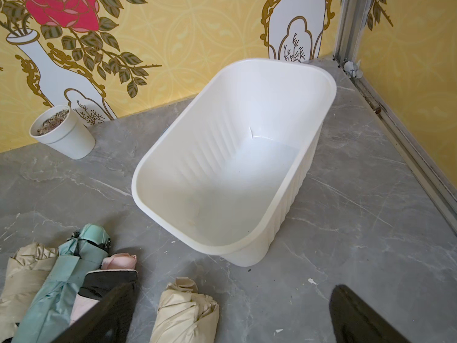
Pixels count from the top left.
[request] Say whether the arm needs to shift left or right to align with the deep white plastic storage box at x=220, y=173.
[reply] Left.
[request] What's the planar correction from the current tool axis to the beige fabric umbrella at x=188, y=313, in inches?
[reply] Left by 1.7 in and down by 5.5 in.
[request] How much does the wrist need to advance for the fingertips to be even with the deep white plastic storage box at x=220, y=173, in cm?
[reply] ~27.2 cm.
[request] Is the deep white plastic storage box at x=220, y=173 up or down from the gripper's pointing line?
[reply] Down.
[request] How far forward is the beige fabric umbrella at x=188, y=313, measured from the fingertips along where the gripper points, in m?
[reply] ~0.079 m.
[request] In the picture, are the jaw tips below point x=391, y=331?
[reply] No.
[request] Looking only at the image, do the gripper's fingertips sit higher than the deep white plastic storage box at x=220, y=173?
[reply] No.
